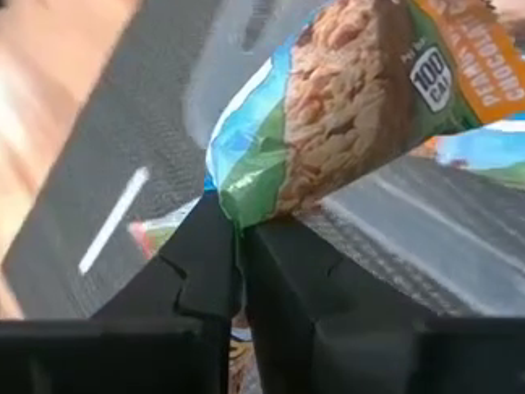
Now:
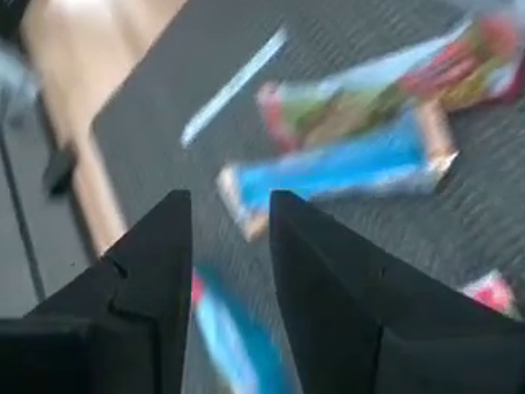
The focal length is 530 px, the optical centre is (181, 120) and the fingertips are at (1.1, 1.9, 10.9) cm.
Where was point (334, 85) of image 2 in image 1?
[183, 214]
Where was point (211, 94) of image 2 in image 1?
[96, 228]
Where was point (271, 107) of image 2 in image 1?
[143, 237]
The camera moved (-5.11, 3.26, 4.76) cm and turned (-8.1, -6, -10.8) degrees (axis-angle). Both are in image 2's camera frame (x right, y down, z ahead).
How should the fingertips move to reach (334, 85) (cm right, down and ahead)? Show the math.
Match in image 1: (183, 214)
Lens distortion: small
With the camera's turn undone = (183, 214) rotated by (8.1, 6, 10.8) degrees = (228, 143)
Parallax in x = 228 - 334 = -106 px
Pixels from centre = 228 - 181 = 47 px
Depth = (focal length * move right - pixels from centre * move ahead) / parallax = (530 * (-5.11) - 47 * 4.76) / (-106) = (-2708.3 - 223.72) / (-106) = -2932.02 / (-106) = 27.7 cm
Right of the camera = (x - centre x) * depth / focal length = (334 - 181) * 27.7 / 530 = 8.0 cm
Down from the camera = (y - centre y) * depth / focal length = (85 - 120) * 27.7 / 530 = -1.8 cm
Offset = (right, down, depth) - fingertips = (8.0, -1.8, 27.7) - (1.1, 1.9, 10.9) = (6.9, -3.7, 16.8) cm
Between the fingers? no
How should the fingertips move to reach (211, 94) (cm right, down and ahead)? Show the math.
Match in image 1: (96, 228)
Lens distortion: small
With the camera's turn undone = (96, 228) rotated by (8.1, 6, 10.8) degrees = (142, 139)
Parallax in x = 142 - 211 = -69 px
Pixels from centre = 142 - 181 = -39 px
Depth = (focal length * move right - pixels from centre * move ahead) / parallax = (530 * (-5.11) - (-39) * 4.76) / (-69) = (-2708.3 - (-185.64)) / (-69) = -2522.66 / (-69) = 36.6 cm
Right of the camera = (x - centre x) * depth / focal length = (211 - 181) * 36.6 / 530 = 2.1 cm
Down from the camera = (y - centre y) * depth / focal length = (94 - 120) * 36.6 / 530 = -1.8 cm
Offset = (right, down, depth) - fingertips = (2.1, -1.8, 36.6) - (1.1, 1.9, 10.9) = (1.0, -3.7, 25.7) cm
Between the fingers? no
